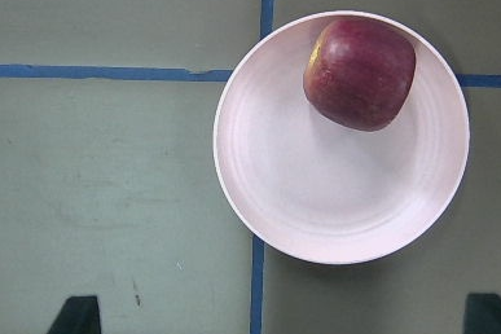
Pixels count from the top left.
1. Would the plate at (x=332, y=193) remain out ahead of the end effector after it moves 80 cm forward?
no
2. For alignment with the plate at (x=332, y=193), what lateral step should the arm take? Answer in centimeters.
right by 5.8 cm
